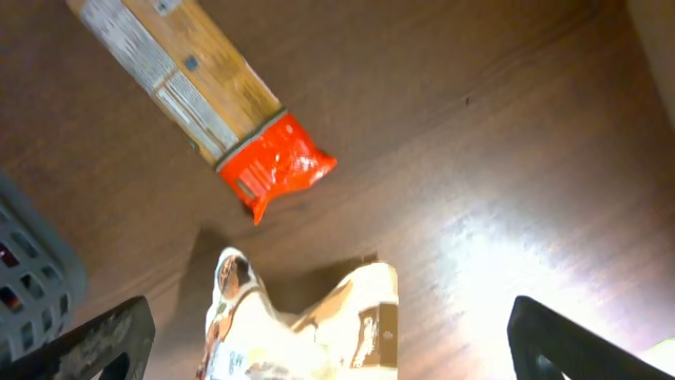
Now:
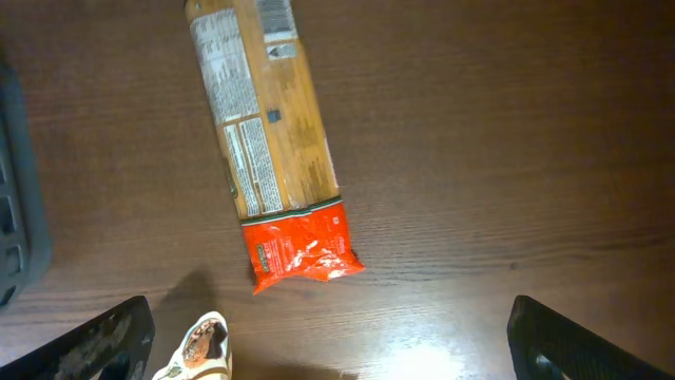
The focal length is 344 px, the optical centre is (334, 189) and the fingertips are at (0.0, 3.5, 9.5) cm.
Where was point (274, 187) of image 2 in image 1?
[222, 125]
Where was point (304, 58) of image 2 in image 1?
out of view
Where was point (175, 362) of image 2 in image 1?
[219, 301]
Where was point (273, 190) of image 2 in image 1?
[223, 127]
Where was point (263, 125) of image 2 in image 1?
[185, 75]
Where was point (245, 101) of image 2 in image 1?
[160, 63]
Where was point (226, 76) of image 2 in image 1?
[133, 48]
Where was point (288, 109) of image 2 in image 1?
[200, 51]
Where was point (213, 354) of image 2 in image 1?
[243, 280]
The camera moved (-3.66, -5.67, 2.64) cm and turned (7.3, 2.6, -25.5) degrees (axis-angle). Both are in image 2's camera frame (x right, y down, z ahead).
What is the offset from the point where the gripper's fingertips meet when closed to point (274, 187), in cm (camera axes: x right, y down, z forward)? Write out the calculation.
Match in image 1: (222, 125)
Lens distortion: small
With the camera's turn undone = (222, 125) rotated by (-7.3, -2.6, 25.5) degrees = (237, 123)
Parallax in y = 123 - 187 = -64 px
Pixels from centre = 123 - 189 = -66 px
Depth = (focal length * move down - pixels from centre * move ahead) / parallax = (344 * (-5.67) - (-66) * 2.64) / (-64) = (-1950.48 - (-174.24)) / (-64) = -1776.24 / (-64) = 27.8 cm
Right of the camera = (x - centre x) * depth / focal length = (274 - 334) * 27.8 / 344 = -4.8 cm
Down from the camera = (y - centre y) * depth / focal length = (187 - 189) * 27.8 / 344 = -0.2 cm
From the fingertips = (right, down, depth) - fingertips = (-4.8, -0.2, 27.8) - (0.0, 3.5, 9.5) = (-4.8, -3.7, 18.3) cm
Would the fingertips close on that exact spot? no
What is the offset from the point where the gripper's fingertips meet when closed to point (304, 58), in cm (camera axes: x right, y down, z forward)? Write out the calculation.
Match in image 1: out of view, so can't triangulate
Estimated depth ≈ 27.8 cm
Right of the camera = (x - centre x) * depth / focal length = (304 - 334) * 27.8 / 344 = -2.4 cm
Down from the camera = (y - centre y) * depth / focal length = (58 - 189) * 27.8 / 344 = -10.6 cm
From the fingertips = (right, down, depth) - fingertips = (-2.4, -10.6, 27.8) - (0.0, 3.5, 9.5) = (-2.4, -14.1, 18.3) cm
Would the fingertips close on that exact spot? no
